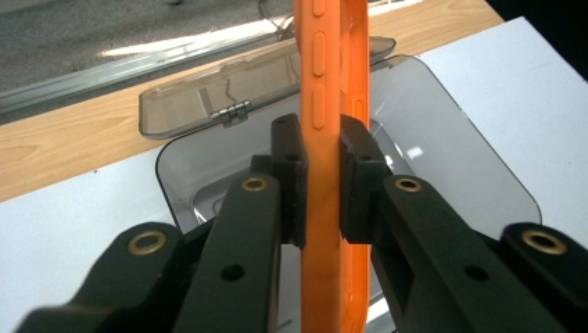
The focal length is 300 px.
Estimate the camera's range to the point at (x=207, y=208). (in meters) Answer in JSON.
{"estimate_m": 0.283}
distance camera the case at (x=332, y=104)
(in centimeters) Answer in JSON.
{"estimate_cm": 9.7}
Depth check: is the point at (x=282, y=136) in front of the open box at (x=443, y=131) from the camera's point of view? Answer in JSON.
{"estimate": true}
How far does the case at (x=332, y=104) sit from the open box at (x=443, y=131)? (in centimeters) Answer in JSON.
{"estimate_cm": 21.3}
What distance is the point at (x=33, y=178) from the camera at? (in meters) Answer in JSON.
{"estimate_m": 0.293}
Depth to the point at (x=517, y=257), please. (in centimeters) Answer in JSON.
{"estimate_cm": 6.1}
